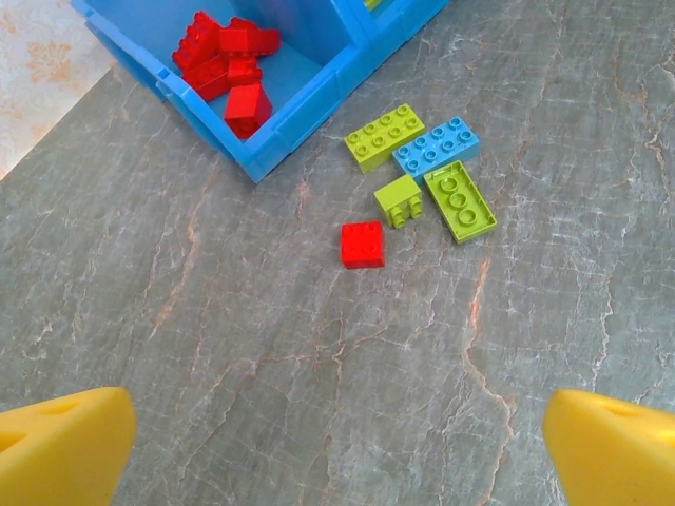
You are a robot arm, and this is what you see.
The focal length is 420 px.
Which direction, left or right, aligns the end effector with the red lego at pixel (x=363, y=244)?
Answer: right
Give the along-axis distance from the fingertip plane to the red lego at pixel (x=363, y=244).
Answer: about 22.4 cm
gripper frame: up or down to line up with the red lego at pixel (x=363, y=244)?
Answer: down
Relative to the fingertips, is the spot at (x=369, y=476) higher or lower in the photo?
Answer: lower
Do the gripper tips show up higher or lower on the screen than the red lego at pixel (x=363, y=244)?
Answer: lower
